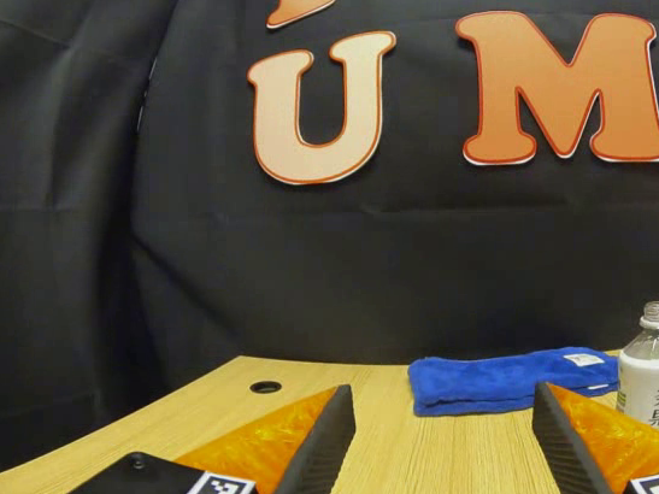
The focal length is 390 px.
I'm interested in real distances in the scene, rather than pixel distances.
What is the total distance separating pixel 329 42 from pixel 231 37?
0.290 meters

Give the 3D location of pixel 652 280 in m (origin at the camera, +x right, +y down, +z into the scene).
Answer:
(0.541, 0.076, 0.487)

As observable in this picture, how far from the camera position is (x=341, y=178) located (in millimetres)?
719

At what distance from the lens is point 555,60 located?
50.9 cm

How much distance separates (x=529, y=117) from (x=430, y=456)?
612mm

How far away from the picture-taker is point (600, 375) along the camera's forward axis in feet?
1.463

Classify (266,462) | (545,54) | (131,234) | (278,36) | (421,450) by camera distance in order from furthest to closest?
1. (131,234)
2. (278,36)
3. (545,54)
4. (421,450)
5. (266,462)

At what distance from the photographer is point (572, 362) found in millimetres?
500

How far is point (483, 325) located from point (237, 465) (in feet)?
2.057

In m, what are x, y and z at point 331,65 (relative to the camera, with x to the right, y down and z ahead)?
(-0.017, -0.420, 0.721)

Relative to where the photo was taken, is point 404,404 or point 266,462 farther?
point 404,404

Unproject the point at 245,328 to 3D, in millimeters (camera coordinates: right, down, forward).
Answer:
(-201, 208, 858)

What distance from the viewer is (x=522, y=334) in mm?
608

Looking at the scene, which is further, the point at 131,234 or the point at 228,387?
the point at 131,234

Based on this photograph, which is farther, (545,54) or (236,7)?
(236,7)

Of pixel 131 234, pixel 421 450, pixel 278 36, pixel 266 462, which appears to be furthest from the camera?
pixel 131 234

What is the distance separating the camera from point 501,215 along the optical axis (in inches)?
23.49

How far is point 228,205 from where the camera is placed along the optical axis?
837 millimetres

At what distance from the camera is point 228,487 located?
0.079m

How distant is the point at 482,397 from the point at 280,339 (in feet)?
1.521

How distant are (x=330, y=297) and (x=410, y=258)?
0.185 meters

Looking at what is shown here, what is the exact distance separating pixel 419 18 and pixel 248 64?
409 mm

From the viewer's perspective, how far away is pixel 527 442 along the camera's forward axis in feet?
1.256
